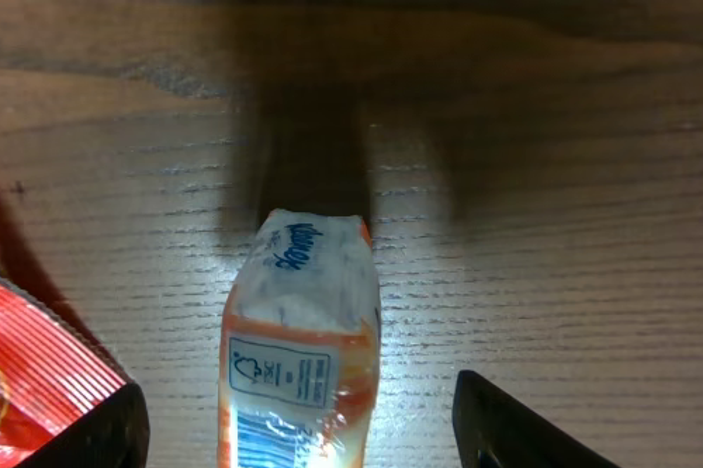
> how much do we translate the arm in the plane at right angles to the fingers to target the packet near (x=301, y=318)
Translate 2 mm to the right and 29 mm up.
> gap between jaw tips and the white barcode label near (x=276, y=443)?
roughly 16 mm
